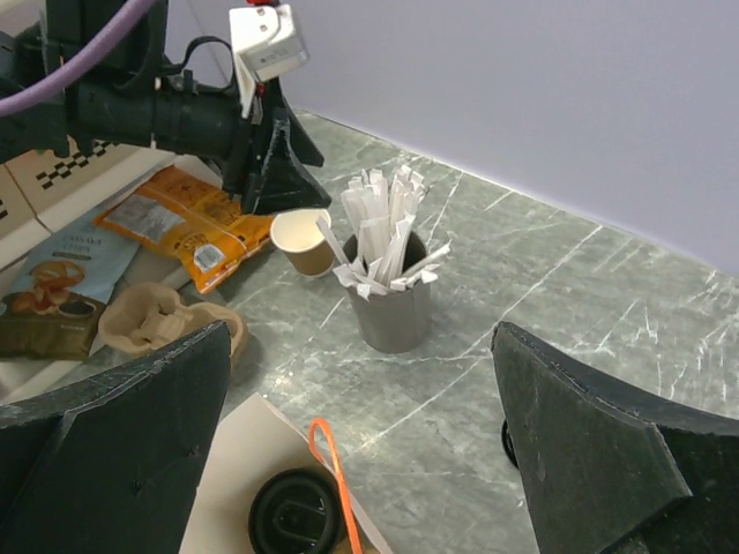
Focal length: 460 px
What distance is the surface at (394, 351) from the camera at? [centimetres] About 62.4cm.
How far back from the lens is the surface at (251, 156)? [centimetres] 35.5cm, roughly.
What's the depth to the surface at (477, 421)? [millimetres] 568mm from the camera.
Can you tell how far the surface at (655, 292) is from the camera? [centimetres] 63.2cm from the camera.
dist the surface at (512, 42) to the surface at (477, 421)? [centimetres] Close to 48.1cm.
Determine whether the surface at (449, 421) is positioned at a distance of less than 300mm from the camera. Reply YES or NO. NO
